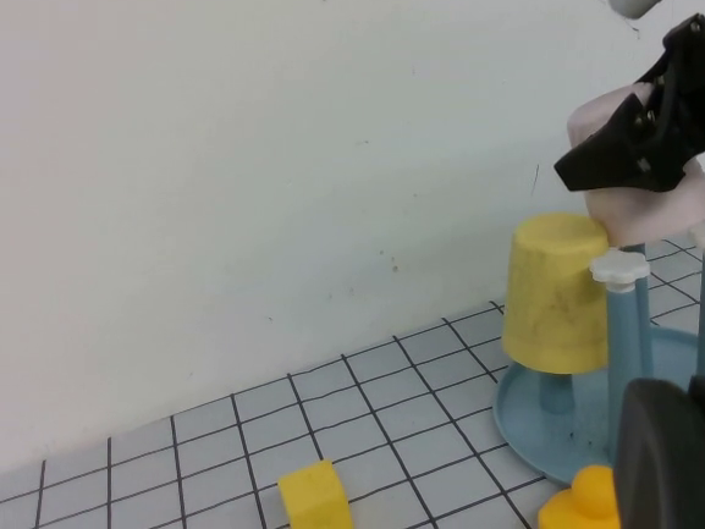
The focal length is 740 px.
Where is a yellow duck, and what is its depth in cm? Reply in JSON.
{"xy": [584, 505], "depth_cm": 40.1}
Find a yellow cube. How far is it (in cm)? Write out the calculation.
Pixel: (313, 492)
Edges: (286, 509), (344, 492)
Apparent size = sqrt((344 - 286)^2 + (509 - 492)^2) = 60 px
Real size ≈ 3.5 cm
Depth = focal length * real size / apparent size = 740 * 3.5 / 60 = 43.2 cm
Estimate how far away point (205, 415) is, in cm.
60.6
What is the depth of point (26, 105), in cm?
49.4
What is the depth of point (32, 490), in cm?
55.4
